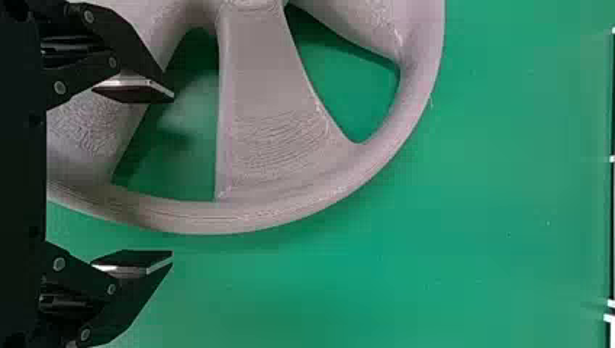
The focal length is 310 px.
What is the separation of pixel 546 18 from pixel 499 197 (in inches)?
8.36

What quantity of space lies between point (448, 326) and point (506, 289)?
0.074 metres

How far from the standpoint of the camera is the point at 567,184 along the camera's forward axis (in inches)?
12.98

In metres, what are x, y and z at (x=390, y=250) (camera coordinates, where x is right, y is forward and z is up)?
(0.067, 0.257, -0.060)

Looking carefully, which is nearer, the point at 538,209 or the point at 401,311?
the point at 401,311

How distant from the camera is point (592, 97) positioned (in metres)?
0.354

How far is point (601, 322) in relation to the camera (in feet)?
1.084

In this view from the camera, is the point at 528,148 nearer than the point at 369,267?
No

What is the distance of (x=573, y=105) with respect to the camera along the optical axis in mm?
342

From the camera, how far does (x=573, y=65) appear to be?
0.347 metres

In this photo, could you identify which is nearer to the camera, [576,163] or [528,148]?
[528,148]

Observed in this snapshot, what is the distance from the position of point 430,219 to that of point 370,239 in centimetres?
5.9

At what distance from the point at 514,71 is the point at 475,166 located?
115 mm

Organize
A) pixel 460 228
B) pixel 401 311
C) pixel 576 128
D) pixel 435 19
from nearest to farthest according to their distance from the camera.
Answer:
pixel 435 19 < pixel 401 311 < pixel 460 228 < pixel 576 128

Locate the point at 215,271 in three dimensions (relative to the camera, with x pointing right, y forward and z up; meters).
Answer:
(-0.066, 0.220, -0.067)

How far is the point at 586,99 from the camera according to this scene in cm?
35.0

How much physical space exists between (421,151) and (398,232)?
0.075 meters

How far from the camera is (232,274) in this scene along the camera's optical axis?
0.731 feet

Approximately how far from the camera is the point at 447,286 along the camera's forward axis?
0.882 feet

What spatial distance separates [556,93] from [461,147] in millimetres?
148

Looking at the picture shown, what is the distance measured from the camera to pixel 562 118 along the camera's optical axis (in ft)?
1.098

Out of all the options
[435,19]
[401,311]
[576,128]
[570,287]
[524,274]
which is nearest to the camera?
[435,19]

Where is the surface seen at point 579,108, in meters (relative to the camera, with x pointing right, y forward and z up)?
(0.301, 0.345, 0.077)
